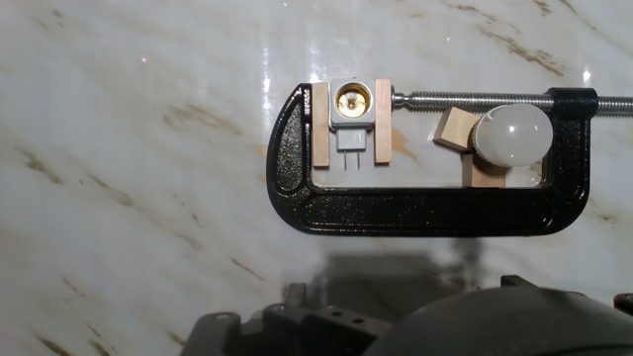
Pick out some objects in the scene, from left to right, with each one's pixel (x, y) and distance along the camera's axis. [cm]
- small wooden block: [320, 91], 39.7 cm
- small wooden block: [383, 124], 40.3 cm
- small wooden block: [455, 125], 39.7 cm
- small wooden block: [476, 172], 40.0 cm
- white light bulb: [517, 134], 34.4 cm
- black c-clamp: [548, 208], 41.2 cm

